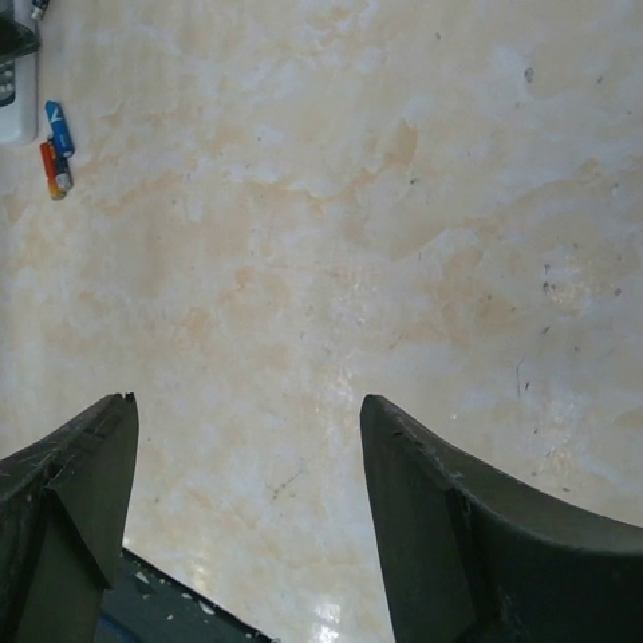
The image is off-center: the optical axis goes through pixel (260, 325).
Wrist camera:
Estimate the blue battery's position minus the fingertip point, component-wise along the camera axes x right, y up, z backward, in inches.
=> (-5.6, 6.3, -10.7)
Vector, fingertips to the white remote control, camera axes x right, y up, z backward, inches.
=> (-7.4, 8.2, -11.4)
